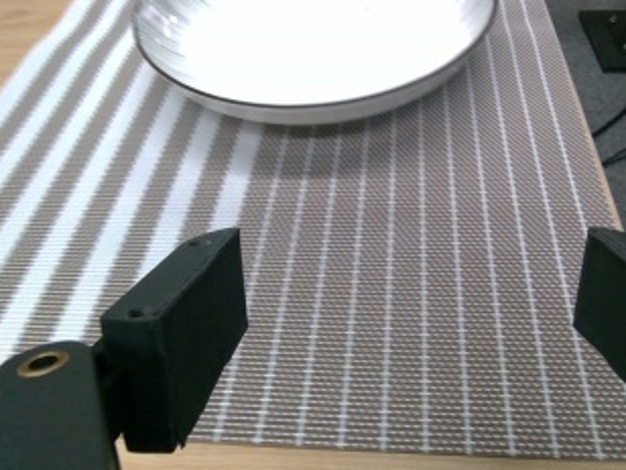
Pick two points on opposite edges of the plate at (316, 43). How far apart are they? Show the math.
Actual span ≈ 14.4 cm
Opposite edges: (143, 53), (466, 53)
Apparent span = 466 − 143 = 323 px
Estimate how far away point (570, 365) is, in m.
0.145
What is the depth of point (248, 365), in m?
0.149
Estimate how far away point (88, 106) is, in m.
0.229
